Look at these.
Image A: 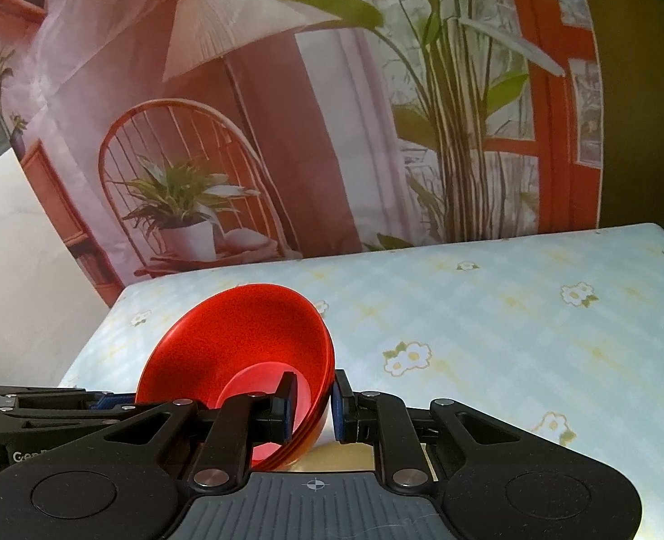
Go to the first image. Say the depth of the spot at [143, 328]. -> 47.4 centimeters
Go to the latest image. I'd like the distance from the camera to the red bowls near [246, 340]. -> 19.9 centimeters
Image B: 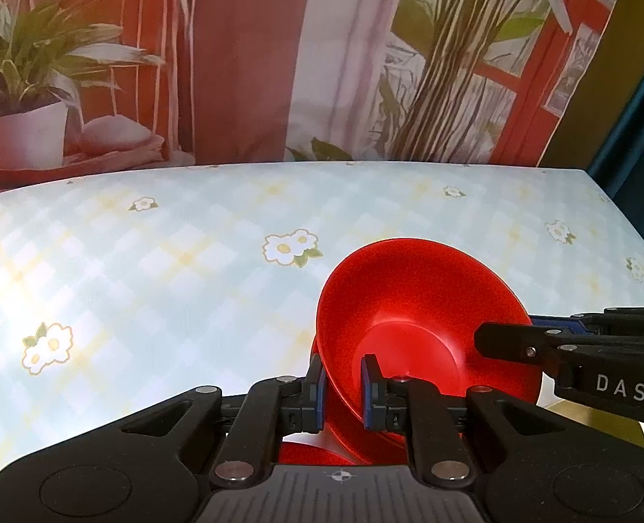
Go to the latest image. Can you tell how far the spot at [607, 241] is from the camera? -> 35.6 centimeters
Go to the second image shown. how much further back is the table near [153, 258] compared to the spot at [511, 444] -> 18.4 centimeters
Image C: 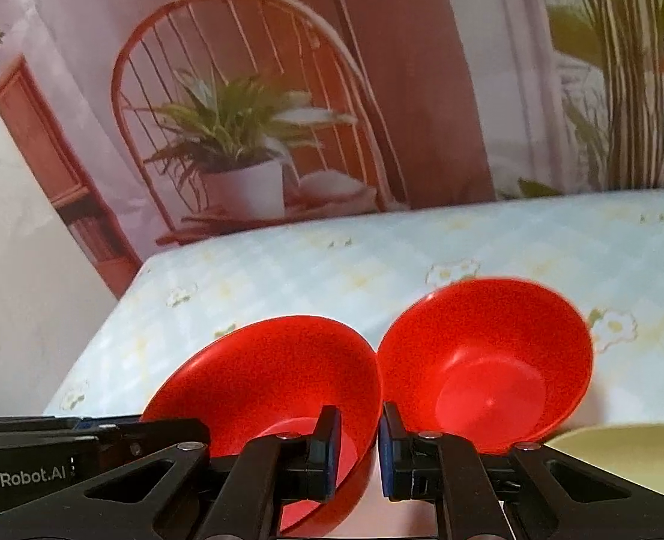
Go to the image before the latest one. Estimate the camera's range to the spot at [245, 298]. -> 23.4 centimeters
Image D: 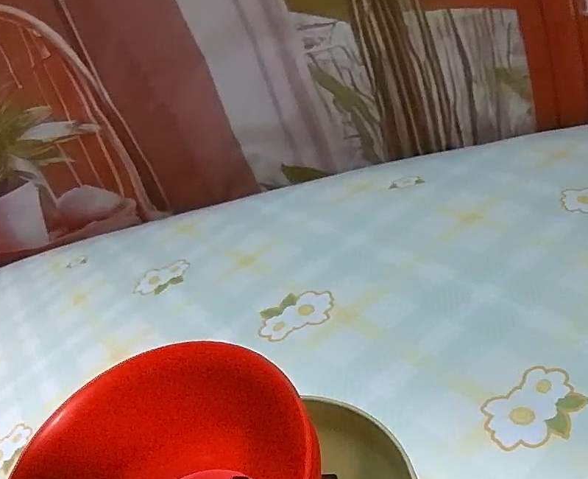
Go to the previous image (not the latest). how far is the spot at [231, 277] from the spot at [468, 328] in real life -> 30.3 centimeters
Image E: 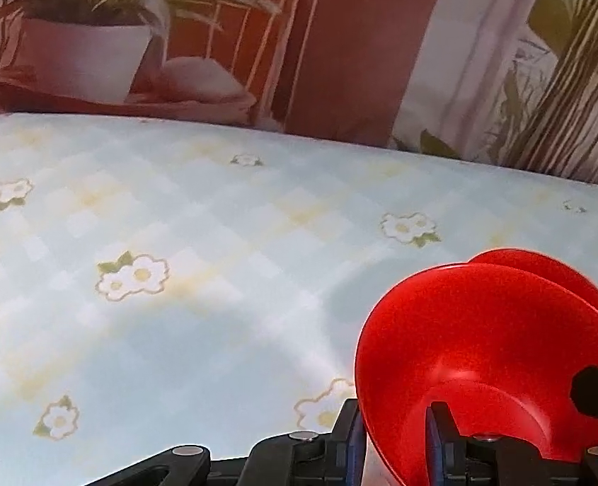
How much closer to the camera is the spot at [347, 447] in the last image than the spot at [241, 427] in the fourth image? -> 8.1 centimeters
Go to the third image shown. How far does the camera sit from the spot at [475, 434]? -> 23.7 centimeters
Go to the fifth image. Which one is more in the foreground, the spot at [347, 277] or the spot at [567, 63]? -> the spot at [347, 277]
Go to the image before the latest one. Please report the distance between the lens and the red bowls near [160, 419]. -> 19.3 centimeters
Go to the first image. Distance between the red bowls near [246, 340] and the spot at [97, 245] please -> 77.9 centimeters
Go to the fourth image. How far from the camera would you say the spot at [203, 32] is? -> 48.8 centimeters
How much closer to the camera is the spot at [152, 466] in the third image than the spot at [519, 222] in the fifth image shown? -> 32.6 centimeters
